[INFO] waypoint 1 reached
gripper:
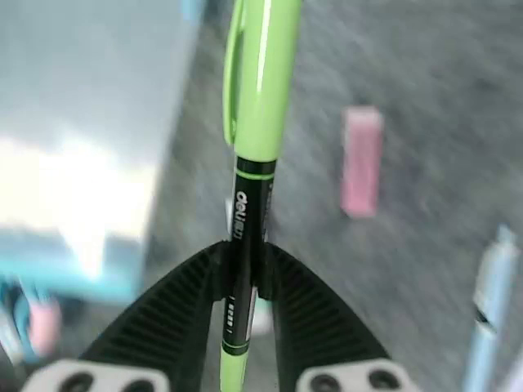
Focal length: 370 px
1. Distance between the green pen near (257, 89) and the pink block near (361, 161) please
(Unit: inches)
5.0 inches
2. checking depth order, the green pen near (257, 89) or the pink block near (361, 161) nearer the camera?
The green pen
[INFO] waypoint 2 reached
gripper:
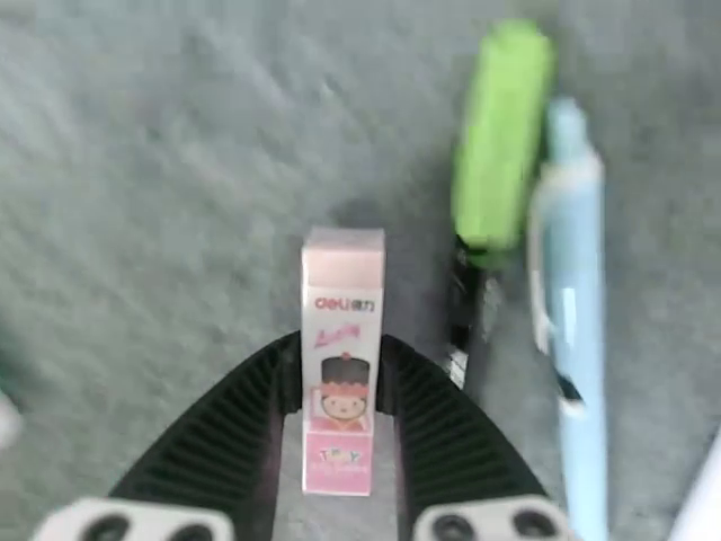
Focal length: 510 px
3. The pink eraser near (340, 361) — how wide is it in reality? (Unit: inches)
0.7 inches
